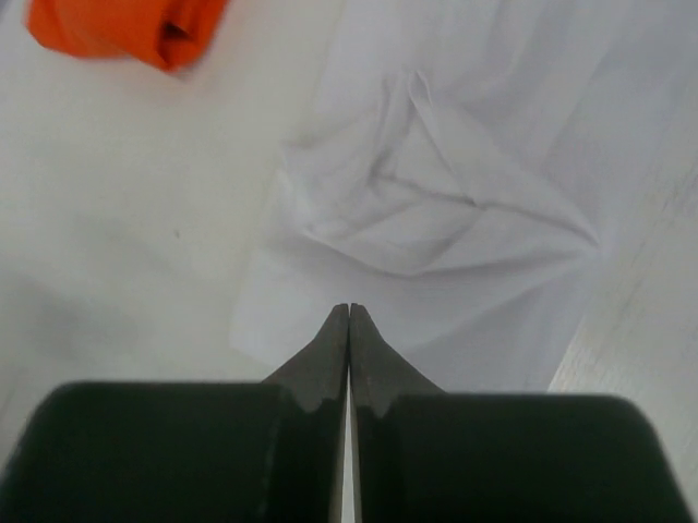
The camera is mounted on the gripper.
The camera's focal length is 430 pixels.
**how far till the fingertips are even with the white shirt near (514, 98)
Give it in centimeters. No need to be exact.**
Roughly 18 centimeters ahead of the tips.

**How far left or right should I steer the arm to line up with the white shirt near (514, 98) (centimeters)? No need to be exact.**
About 11 centimeters to the right.

